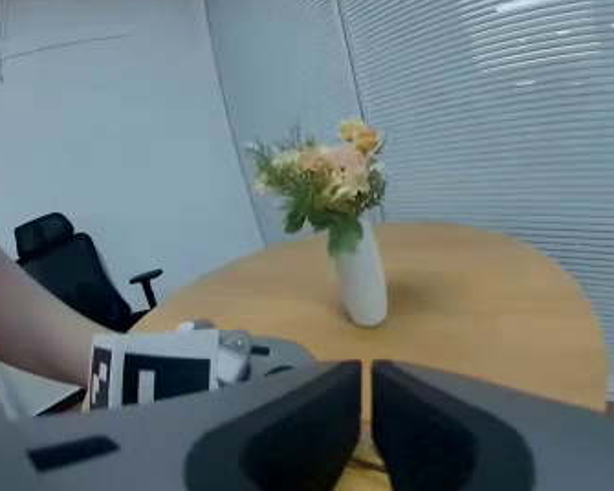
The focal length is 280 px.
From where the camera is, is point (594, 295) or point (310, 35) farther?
point (310, 35)

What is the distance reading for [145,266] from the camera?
1.736 m

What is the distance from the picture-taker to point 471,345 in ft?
1.077

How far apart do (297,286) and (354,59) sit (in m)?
0.850

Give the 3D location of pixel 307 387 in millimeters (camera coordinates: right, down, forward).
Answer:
(-1, 48, 90)

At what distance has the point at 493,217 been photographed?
0.753m

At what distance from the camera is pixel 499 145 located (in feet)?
2.145

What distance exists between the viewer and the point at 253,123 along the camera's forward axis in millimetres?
1559

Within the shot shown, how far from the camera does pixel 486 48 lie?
55.9 cm

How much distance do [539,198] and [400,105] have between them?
555mm

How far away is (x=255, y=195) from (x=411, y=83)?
4.268 ft

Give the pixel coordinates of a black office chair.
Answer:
(72,262)

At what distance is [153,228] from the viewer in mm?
1724

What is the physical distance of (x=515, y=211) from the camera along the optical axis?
2.261ft

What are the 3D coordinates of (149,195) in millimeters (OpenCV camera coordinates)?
(-1010, -303, 1688)

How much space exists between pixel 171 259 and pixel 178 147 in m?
0.723

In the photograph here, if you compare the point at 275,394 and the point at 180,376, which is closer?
the point at 275,394
